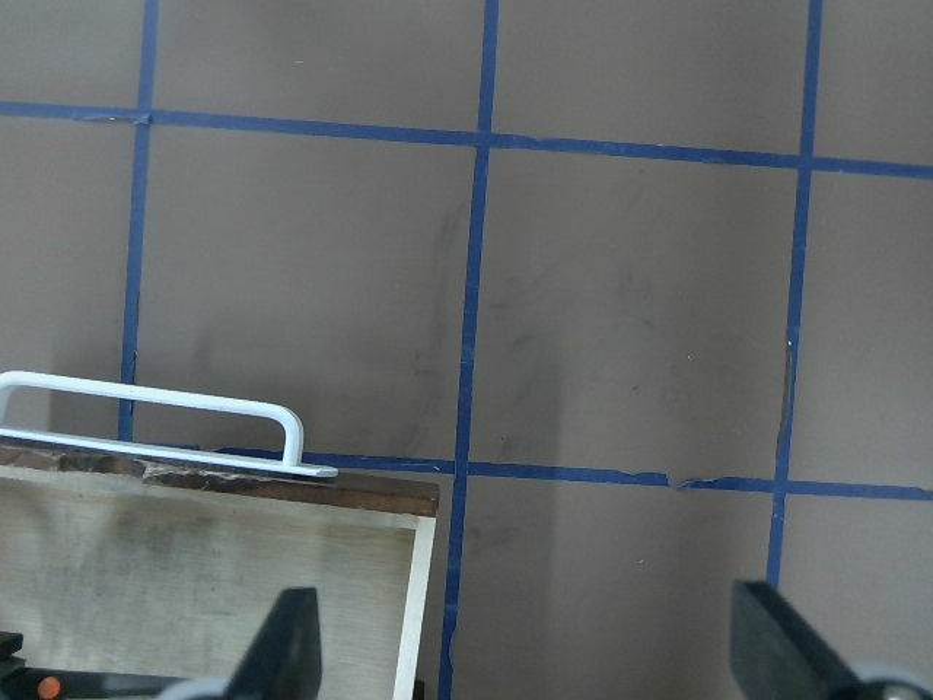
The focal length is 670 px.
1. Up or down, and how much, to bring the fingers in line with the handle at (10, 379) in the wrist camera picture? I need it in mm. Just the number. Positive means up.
26
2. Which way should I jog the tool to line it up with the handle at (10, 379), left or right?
left
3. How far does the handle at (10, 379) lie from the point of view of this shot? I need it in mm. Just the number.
348
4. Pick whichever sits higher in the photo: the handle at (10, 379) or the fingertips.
the handle at (10, 379)
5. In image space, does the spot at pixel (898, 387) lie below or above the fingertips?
above
